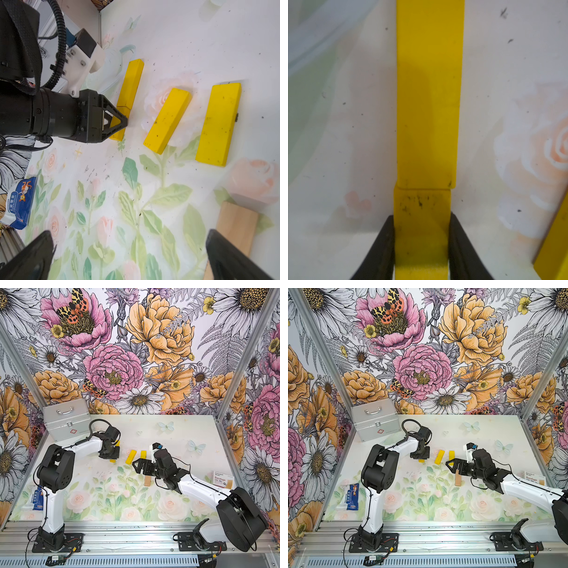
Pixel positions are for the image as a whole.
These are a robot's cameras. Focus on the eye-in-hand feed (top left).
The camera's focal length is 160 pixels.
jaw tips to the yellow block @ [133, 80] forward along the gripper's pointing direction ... 25.8 cm
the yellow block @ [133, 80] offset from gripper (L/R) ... 0.6 cm right
